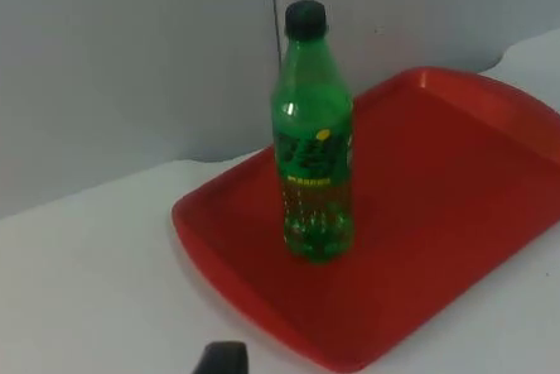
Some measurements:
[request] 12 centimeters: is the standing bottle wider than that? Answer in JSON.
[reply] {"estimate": false}
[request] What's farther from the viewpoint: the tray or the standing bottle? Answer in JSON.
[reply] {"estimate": "tray"}
